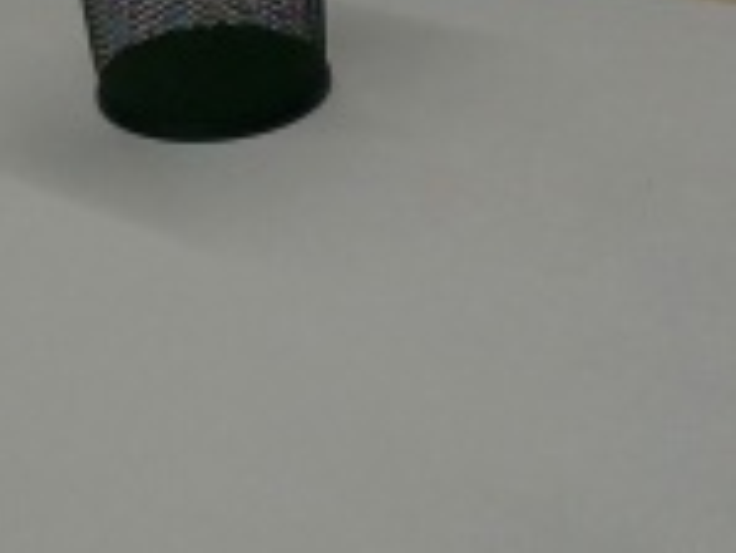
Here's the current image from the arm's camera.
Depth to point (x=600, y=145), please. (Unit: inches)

13.8 inches or so.

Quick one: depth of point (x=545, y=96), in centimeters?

It's roughly 38.0 centimeters from the lens.

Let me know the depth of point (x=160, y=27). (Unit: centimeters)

About 33.9 centimeters from the camera.

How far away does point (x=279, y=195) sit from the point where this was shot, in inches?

Depth: 13.0 inches.

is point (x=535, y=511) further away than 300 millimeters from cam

No.

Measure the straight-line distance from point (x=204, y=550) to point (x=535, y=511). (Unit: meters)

Straight line: 0.069 meters.

